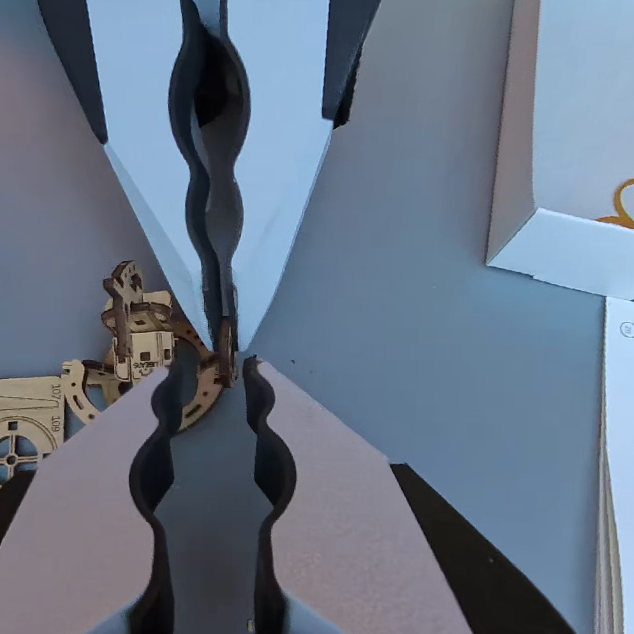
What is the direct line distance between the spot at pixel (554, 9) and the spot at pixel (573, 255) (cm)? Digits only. 15
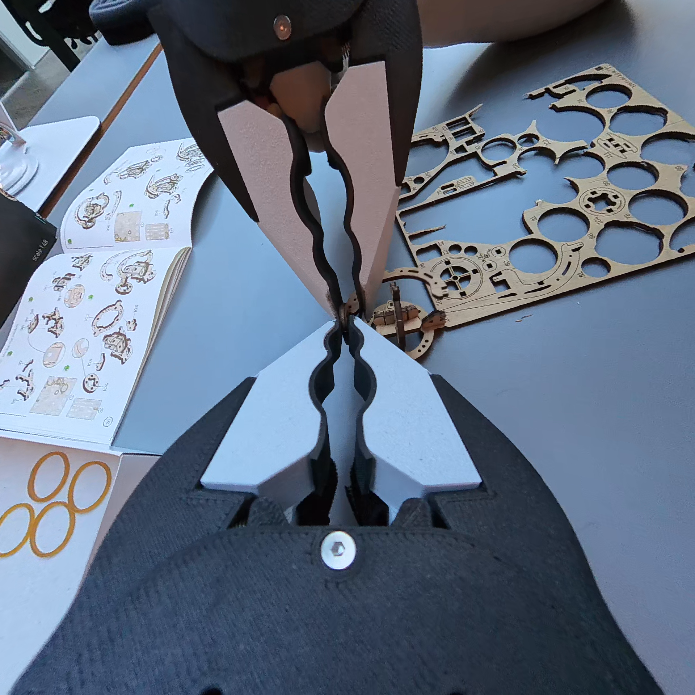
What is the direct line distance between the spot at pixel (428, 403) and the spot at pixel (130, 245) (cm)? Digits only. 29
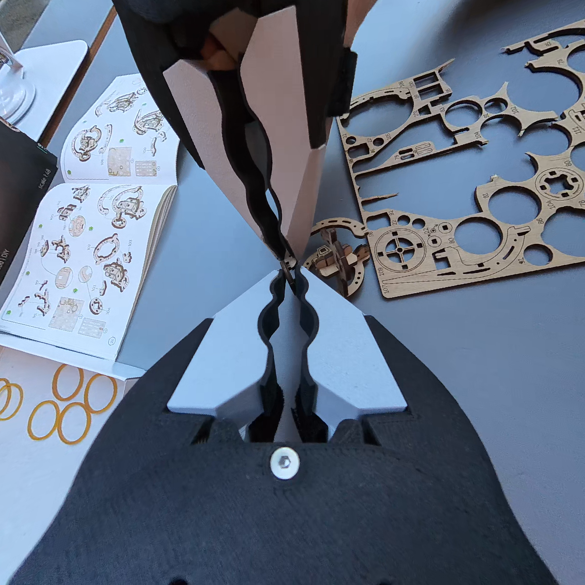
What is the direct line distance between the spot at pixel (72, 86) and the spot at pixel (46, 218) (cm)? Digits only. 21
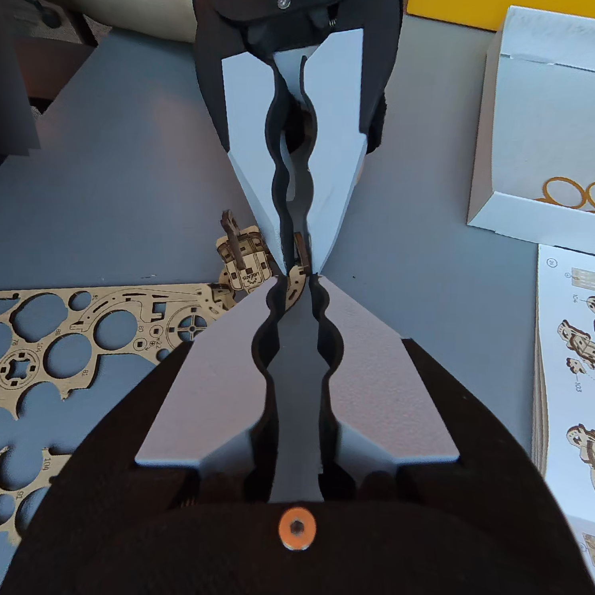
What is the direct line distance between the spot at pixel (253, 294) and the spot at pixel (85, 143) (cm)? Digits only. 22
